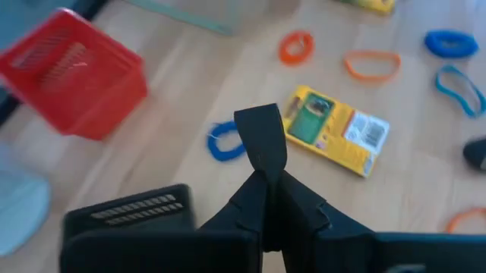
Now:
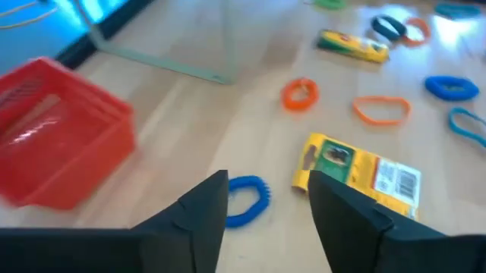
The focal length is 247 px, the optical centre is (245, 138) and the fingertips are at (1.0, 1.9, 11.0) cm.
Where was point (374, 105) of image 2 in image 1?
[365, 59]
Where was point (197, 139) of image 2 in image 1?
[199, 87]
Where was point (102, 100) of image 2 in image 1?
[118, 50]
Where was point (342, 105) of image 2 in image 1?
[335, 59]
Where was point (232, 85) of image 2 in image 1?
[234, 36]
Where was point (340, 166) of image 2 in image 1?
[318, 116]
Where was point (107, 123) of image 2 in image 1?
[124, 71]
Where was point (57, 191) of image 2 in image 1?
[90, 125]
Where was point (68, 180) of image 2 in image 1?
[97, 118]
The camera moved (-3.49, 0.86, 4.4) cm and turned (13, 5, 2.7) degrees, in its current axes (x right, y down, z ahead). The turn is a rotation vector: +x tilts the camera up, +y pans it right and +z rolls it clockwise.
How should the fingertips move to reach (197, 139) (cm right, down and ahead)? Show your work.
Same point in image 1: (199, 87)
Lens distortion: small
Without the rotation = (199, 87) rotated by (-13, -5, -2.7) degrees = (176, 146)
Disparity in x = 176 - 197 = -21 px
Pixels from centre = 176 - 245 = -69 px
Depth = (focal length * move right - pixels from centre * move ahead) / disparity = (247 * (-3.49) - (-69) * 4.4) / (-21) = (-862.03 - (-303.6)) / (-21) = -558.43 / (-21) = 26.6 cm
Right of the camera = (x - centre x) * depth / focal length = (197 - 245) * 26.6 / 247 = -5.2 cm
Down from the camera = (y - centre y) * depth / focal length = (139 - 138) * 26.6 / 247 = 0.1 cm
From the fingertips = (right, down, depth) - fingertips = (-5.2, 0.1, 26.6) - (1.0, 1.9, 11.0) = (-6.2, -1.8, 15.6) cm
Would the fingertips close on that exact spot? no
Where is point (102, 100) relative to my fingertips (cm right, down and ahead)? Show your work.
Same point in image 1: (118, 50)
Lens distortion: small
Without the rotation = (118, 50) rotated by (-13, -5, -2.7) degrees = (94, 113)
Disparity in y = 113 - 100 = 13 px
Pixels from centre = 113 - 138 = -25 px
Depth = (focal length * move down - pixels from centre * move ahead) / disparity = (247 * 0.86 - (-25) * 4.4) / 13 = (212.42 - (-110)) / 13 = 322.42 / 13 = 24.8 cm
Right of the camera = (x - centre x) * depth / focal length = (102 - 245) * 24.8 / 247 = -14.4 cm
Down from the camera = (y - centre y) * depth / focal length = (100 - 138) * 24.8 / 247 = -3.8 cm
From the fingertips = (right, down, depth) - fingertips = (-14.4, -3.8, 24.8) - (1.0, 1.9, 11.0) = (-15.4, -5.7, 13.8) cm
Would the fingertips close on that exact spot? no
